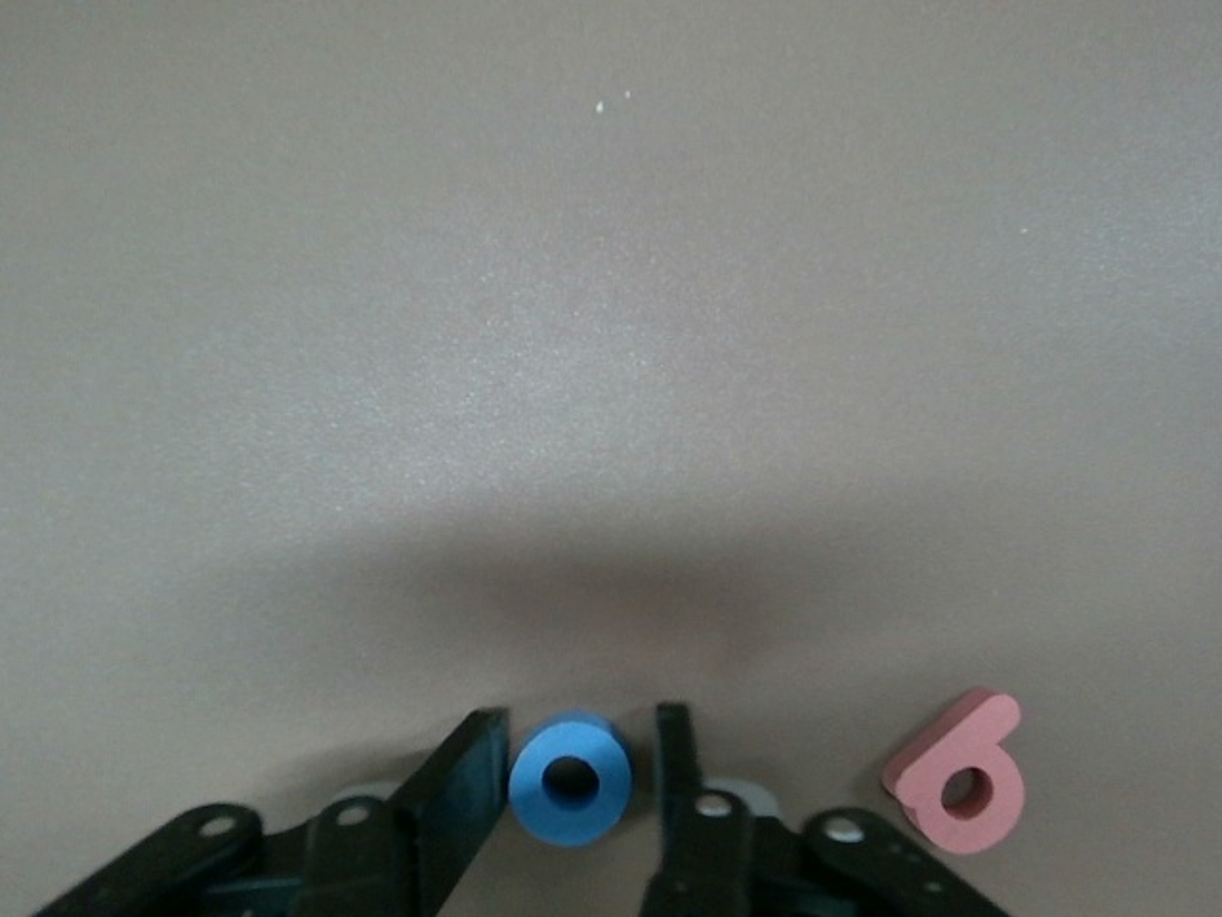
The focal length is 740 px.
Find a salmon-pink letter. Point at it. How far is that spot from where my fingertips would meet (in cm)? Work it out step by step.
Where the fingertips would meet: pixel (570, 746), depth ~ 16.4 cm
Salmon-pink letter: pixel (959, 772), depth ~ 16.1 cm
Forward = object depth - fingertip depth = 16.1 - 16.4 = -0.3 cm
Right of the fingertips ~ 8.5 cm
Down from the fingertips ~ 0.5 cm
Straight-line distance = sqrt(forward**2 + right**2 + down**2) = sqrt((-0.3)**2 + 8.5**2 + 0.5**2) = 8.5 cm
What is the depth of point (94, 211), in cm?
15.1
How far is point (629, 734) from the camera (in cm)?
15.6
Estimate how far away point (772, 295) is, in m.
0.162
